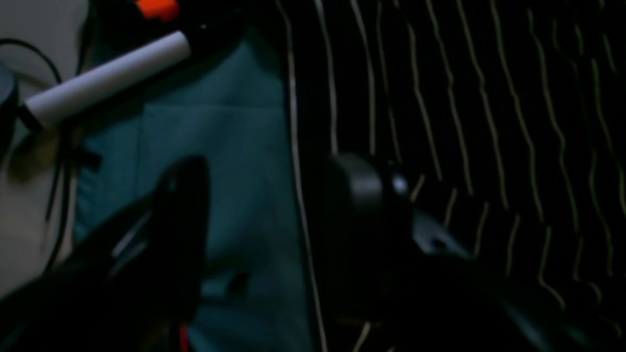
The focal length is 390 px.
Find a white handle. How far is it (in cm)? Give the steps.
Position in the image: (107, 79)
Edges: (33, 115), (188, 43)
Apparent size = √((188 - 33)² + (115 - 43)²) = 171 px
Actual size ≈ 9.7 cm
Distance = focal length × actual size / apparent size = 390 × 9.7 / 171 = 22.1 cm
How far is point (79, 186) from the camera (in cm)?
22.7
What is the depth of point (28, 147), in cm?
22.6
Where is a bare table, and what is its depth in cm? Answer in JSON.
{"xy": [36, 201], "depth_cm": 22.2}
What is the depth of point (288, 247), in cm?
24.6
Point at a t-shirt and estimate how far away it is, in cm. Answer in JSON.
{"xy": [494, 100], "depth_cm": 28.8}
